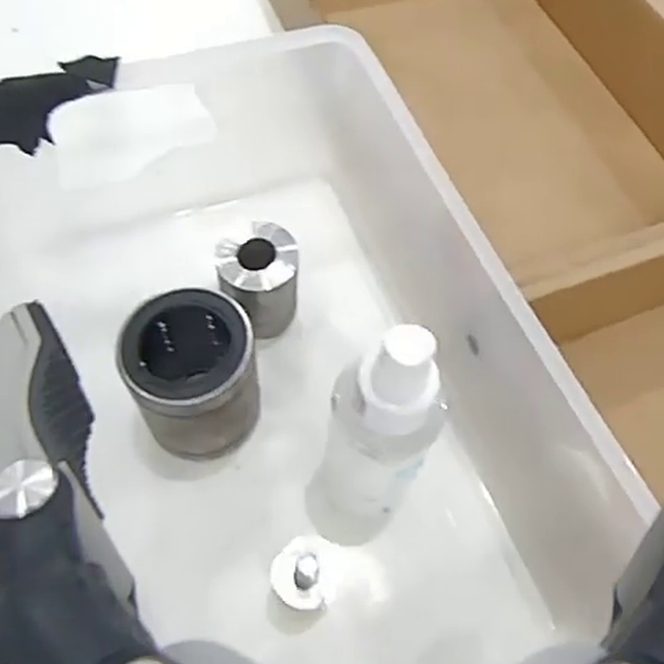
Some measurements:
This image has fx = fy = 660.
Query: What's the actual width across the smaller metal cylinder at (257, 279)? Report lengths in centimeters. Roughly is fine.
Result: 3 cm
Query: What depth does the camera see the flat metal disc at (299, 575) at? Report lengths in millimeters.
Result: 234 mm
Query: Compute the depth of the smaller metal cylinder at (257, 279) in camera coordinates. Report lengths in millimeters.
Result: 293 mm
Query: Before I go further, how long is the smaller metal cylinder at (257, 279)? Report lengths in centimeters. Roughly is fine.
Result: 5 cm
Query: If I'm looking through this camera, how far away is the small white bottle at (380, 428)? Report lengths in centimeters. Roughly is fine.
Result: 21 cm
